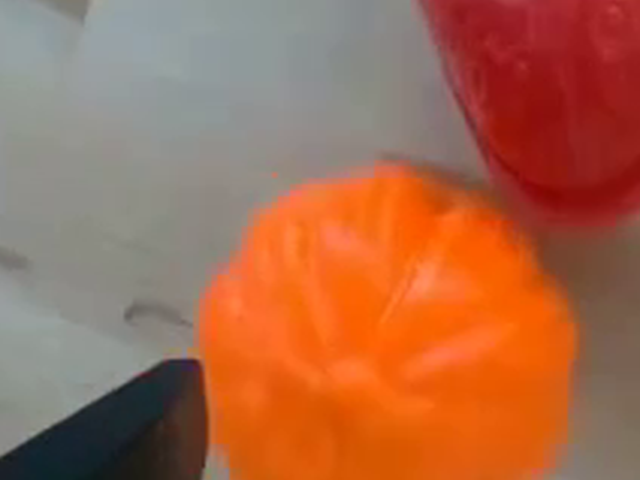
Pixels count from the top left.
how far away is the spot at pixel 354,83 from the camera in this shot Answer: Around 6.0 in
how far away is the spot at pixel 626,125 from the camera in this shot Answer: Around 4.3 in
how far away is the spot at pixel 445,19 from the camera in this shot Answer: Around 4.7 in
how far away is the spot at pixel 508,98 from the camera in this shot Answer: Around 4.5 in
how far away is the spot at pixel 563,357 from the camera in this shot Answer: Around 4.7 in
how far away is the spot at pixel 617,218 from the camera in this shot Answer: Around 4.5 in
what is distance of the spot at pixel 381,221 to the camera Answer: Around 4.8 in
